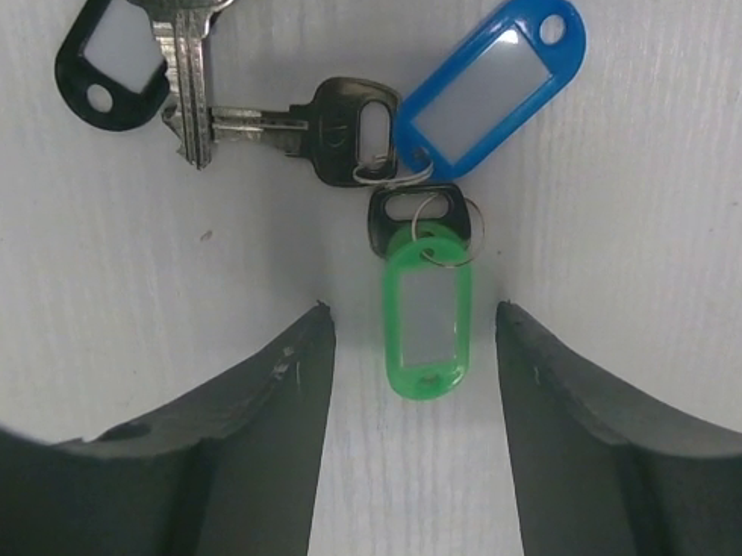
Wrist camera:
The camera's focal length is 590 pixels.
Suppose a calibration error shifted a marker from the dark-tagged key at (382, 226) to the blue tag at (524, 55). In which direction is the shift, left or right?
right

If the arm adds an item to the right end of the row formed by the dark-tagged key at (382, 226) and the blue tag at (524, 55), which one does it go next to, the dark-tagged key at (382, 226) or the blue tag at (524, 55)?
the blue tag

